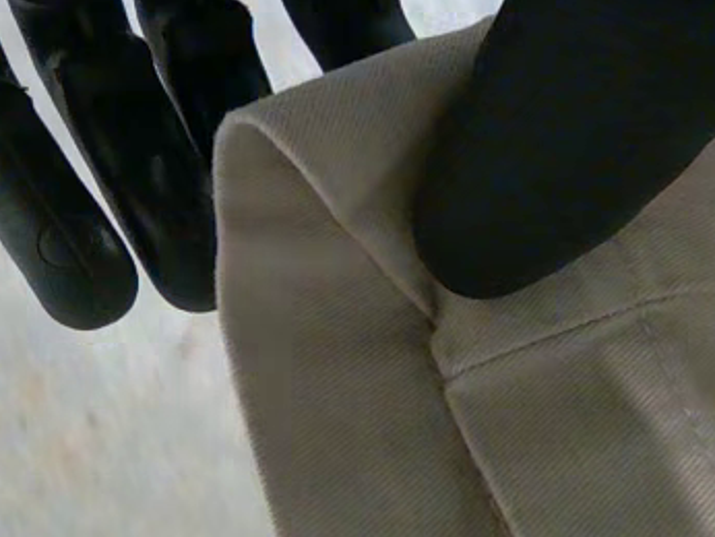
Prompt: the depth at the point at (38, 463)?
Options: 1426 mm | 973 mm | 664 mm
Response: 664 mm

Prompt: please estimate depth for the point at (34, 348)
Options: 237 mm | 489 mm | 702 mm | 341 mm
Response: 702 mm

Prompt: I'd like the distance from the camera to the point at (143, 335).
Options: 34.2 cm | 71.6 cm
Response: 71.6 cm

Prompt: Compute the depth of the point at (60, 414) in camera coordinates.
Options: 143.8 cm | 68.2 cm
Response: 68.2 cm

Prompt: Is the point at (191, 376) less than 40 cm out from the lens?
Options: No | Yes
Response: No

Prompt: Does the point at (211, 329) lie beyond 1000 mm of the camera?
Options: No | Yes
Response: No

